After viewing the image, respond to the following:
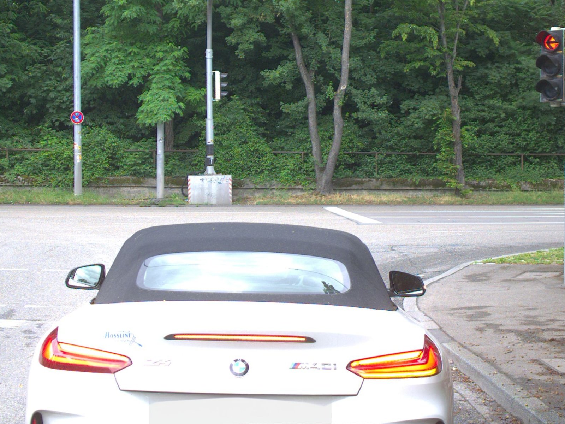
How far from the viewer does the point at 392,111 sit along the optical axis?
4187 centimetres

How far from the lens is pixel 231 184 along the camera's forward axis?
39108mm

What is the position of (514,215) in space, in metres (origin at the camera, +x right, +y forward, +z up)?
(6.49, 33.95, -0.08)

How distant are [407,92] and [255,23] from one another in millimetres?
6248

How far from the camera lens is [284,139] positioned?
43660 millimetres

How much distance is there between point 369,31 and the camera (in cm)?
4231

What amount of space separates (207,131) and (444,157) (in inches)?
328

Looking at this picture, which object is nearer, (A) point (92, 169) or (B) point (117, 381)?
(B) point (117, 381)

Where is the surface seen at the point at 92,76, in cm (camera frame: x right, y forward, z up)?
(-645, 4091, 454)

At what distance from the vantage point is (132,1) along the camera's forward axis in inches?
1555

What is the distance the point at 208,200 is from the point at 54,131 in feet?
21.7

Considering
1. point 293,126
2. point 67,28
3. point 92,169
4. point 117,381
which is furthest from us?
point 67,28

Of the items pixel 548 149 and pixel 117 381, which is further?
pixel 548 149

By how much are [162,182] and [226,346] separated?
3630 cm

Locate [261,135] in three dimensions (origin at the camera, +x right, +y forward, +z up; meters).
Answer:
(-0.72, 41.05, 2.58)

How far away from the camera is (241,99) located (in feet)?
145

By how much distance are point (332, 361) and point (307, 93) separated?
3865cm

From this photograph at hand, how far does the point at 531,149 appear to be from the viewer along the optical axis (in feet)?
136

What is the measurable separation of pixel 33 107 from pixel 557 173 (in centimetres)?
1912

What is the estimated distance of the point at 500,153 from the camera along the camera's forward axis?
41.4 meters

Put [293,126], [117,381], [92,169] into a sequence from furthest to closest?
[293,126], [92,169], [117,381]

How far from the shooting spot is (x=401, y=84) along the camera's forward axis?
4247 cm
